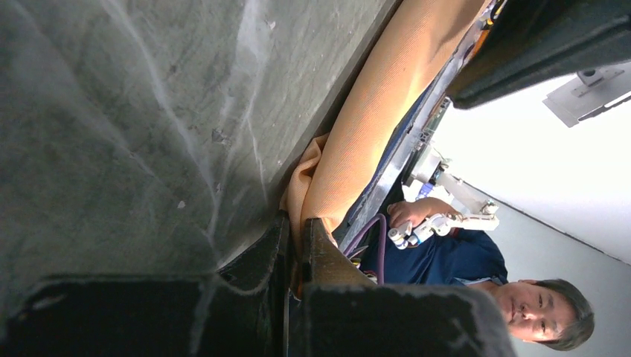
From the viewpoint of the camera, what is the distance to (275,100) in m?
0.102

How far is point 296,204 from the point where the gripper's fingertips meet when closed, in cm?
1.7

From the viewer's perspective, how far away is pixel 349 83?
156 mm

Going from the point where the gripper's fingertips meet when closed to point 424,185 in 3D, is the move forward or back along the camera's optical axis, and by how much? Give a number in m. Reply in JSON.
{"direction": "forward", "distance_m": 1.052}

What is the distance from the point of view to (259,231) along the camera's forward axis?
149mm

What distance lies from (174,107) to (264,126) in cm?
4.0

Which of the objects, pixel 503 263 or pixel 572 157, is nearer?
pixel 503 263

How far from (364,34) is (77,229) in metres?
0.128

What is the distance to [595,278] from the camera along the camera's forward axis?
233.6 cm

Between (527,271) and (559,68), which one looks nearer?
(559,68)

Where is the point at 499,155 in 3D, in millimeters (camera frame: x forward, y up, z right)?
(1889, 151, 1095)

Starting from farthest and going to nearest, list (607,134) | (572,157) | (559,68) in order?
(572,157) > (607,134) > (559,68)

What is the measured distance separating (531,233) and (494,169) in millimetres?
817

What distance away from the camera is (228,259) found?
5.24 inches

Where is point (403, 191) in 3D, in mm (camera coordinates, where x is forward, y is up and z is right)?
(1235, -42, 342)

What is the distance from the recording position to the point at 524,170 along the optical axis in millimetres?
1920

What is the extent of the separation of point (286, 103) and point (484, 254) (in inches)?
49.11

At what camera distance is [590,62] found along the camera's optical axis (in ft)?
0.427

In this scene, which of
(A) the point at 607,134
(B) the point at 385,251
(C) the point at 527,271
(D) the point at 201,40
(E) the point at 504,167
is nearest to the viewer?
(D) the point at 201,40

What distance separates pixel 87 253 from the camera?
0.066m

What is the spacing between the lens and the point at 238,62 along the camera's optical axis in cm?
7.7

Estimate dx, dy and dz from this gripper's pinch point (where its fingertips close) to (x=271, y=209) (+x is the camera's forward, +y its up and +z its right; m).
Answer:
(0.000, 0.004, -0.014)

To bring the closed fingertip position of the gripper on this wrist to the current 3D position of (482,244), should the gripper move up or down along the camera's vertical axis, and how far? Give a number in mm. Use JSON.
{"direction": "down", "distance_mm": 220}

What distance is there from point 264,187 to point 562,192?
2383 millimetres

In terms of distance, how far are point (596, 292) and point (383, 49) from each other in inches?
121.59

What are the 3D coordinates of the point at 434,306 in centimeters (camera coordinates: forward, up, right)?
(3.2, -1.3, 1.2)

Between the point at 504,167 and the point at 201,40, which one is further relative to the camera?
the point at 504,167
